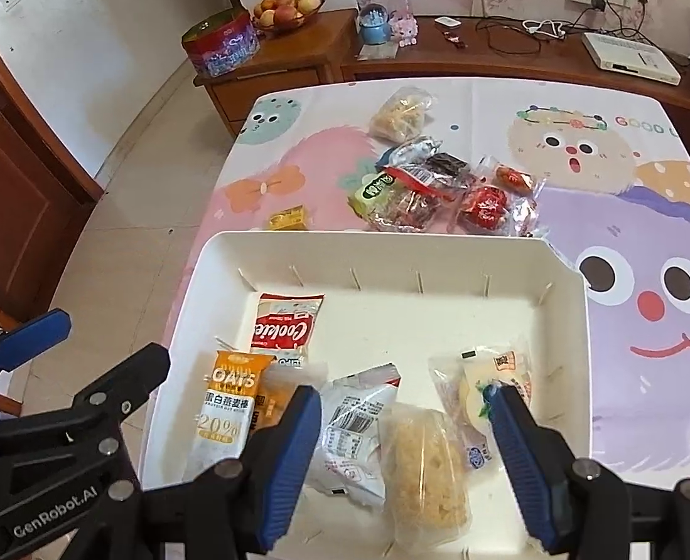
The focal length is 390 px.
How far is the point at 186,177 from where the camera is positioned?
1613mm

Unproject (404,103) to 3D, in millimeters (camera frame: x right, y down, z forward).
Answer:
(67, -216, 431)

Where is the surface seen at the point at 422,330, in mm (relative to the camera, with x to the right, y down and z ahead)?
(68, 45, 329)

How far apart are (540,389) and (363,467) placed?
0.155 metres

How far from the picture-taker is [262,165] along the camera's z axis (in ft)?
1.620

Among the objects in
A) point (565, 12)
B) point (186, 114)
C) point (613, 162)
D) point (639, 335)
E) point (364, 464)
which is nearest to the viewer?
point (364, 464)

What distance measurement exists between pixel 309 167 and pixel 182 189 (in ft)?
4.358

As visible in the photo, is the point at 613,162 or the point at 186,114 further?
the point at 186,114

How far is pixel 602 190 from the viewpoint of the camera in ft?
1.162

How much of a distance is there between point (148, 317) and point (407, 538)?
1.311 m

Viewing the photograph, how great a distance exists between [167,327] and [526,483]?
0.420 meters

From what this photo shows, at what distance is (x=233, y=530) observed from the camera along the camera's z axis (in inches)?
2.34

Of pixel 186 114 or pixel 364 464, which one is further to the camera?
pixel 186 114

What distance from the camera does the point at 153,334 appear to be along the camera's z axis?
4.069 feet

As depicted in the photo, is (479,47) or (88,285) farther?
(88,285)

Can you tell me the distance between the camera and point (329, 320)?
0.354m

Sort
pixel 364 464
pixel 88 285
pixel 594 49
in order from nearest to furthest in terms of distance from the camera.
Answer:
1. pixel 364 464
2. pixel 594 49
3. pixel 88 285

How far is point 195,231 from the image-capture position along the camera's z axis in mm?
1420

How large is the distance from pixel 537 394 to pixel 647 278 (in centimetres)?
17.5

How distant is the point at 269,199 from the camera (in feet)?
1.506

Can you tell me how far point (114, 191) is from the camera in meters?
1.769

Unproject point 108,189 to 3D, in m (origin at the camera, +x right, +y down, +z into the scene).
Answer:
(-1.335, -0.500, 1.802)

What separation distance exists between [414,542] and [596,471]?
0.721 feet
